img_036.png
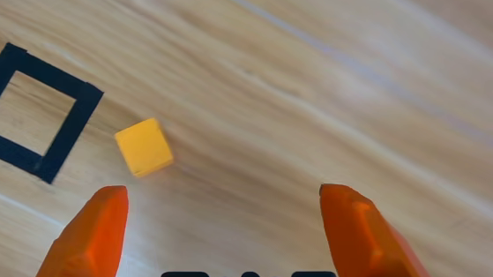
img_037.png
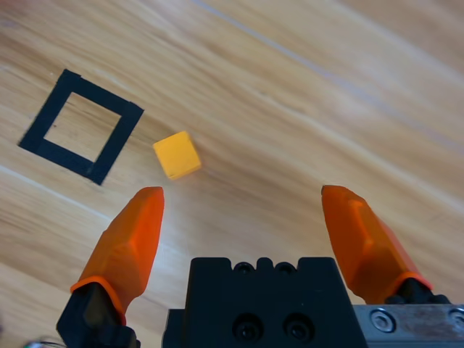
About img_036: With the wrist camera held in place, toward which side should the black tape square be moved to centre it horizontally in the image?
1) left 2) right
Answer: 2)
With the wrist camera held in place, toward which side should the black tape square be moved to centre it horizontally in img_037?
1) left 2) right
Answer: 2)
